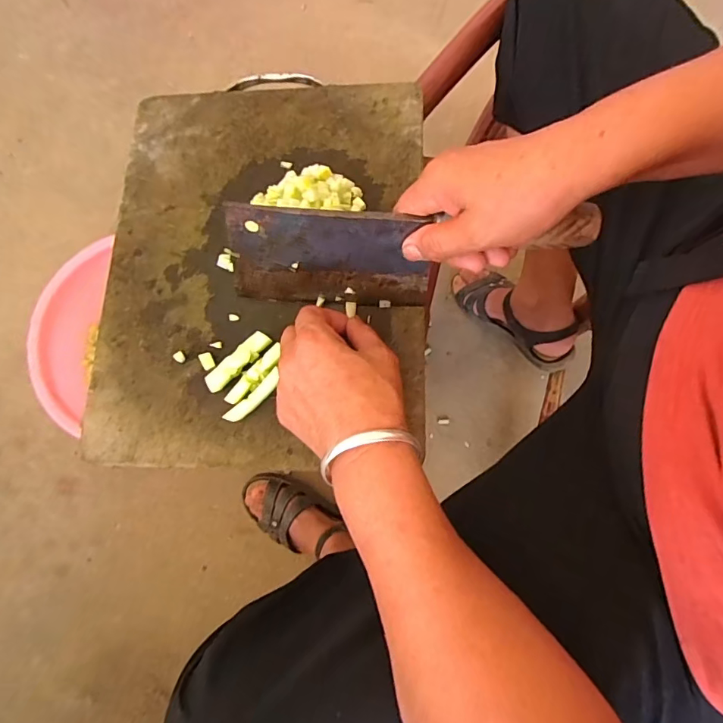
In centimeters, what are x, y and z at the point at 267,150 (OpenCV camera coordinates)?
(-8.8, -19.6, 42.8)

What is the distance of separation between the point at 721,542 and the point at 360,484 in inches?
8.13

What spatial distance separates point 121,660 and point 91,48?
1.138m

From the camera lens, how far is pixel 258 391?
36.0 centimetres

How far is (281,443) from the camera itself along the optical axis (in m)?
0.360

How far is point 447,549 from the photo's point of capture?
24.2 centimetres

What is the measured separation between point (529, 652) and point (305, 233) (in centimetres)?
27.9

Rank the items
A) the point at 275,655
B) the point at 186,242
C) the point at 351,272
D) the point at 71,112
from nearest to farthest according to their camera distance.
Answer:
the point at 275,655, the point at 351,272, the point at 186,242, the point at 71,112

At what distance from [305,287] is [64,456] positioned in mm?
653

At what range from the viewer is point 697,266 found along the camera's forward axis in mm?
303

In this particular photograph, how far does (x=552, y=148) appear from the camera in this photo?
0.248 m

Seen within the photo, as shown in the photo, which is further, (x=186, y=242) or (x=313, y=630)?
(x=186, y=242)

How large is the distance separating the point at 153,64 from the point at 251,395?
907 mm

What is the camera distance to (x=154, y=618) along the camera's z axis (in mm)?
707

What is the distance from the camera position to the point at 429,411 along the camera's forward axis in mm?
756

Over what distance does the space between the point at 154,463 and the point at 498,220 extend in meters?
0.310

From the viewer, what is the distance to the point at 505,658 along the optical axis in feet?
0.700

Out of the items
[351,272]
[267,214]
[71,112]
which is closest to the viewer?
[267,214]

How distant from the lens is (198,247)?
15.99 inches

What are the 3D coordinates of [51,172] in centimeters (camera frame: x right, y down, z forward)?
(-59.1, -36.1, 87.7)

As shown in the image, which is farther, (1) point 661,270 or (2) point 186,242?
(2) point 186,242

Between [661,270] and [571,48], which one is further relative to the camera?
[571,48]

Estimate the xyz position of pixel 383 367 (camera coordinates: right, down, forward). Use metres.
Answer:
(0.015, 0.004, 0.303)
